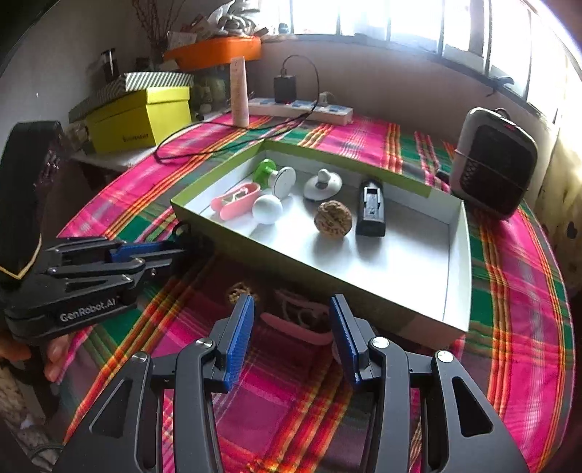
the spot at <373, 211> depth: 18 cm
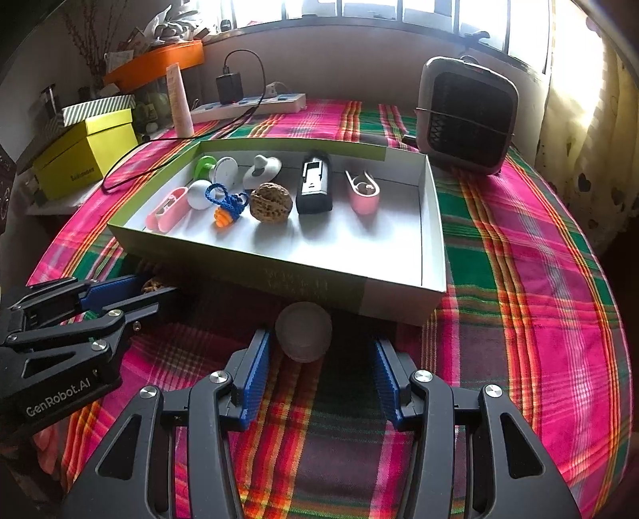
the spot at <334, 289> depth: 12 cm
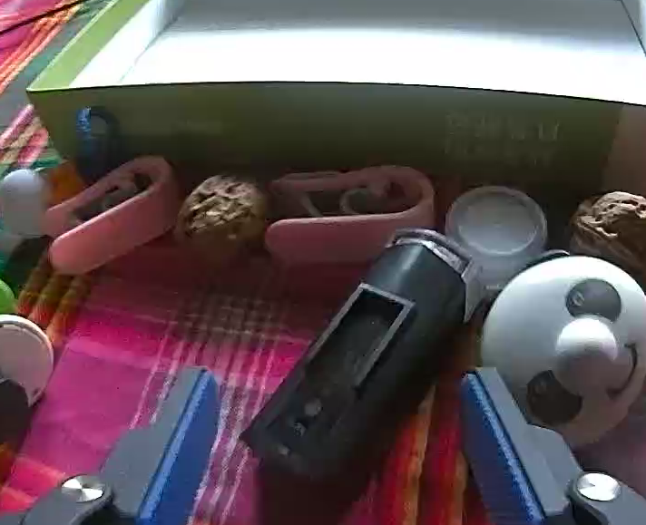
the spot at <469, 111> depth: 15 cm
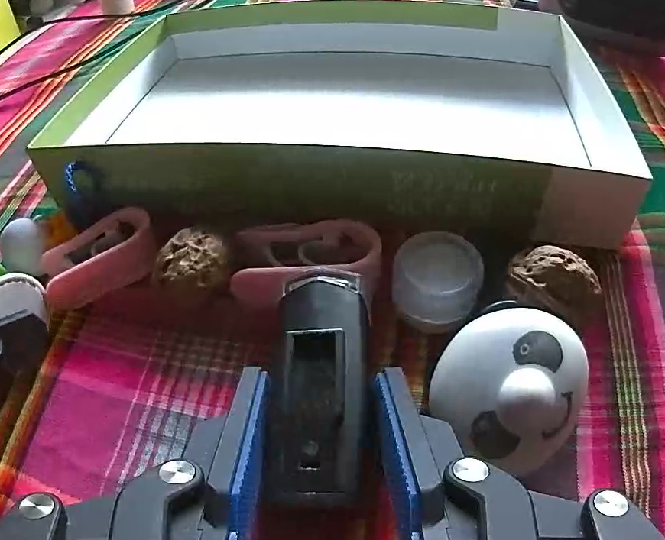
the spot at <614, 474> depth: 11 cm
